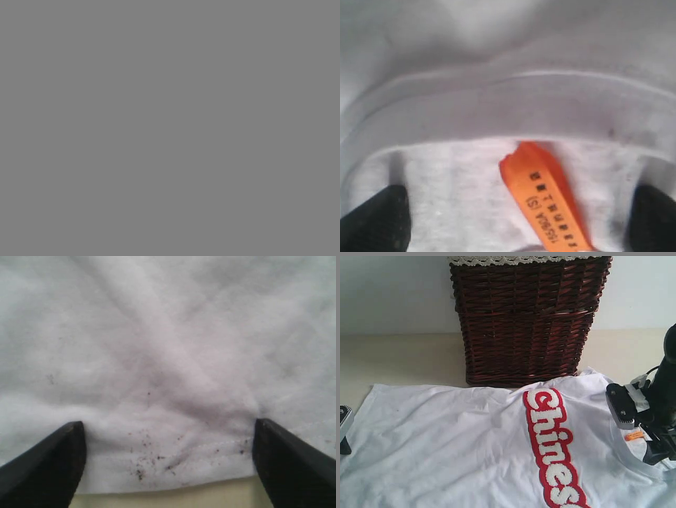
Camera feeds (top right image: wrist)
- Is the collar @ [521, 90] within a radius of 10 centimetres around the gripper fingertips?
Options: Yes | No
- Yes
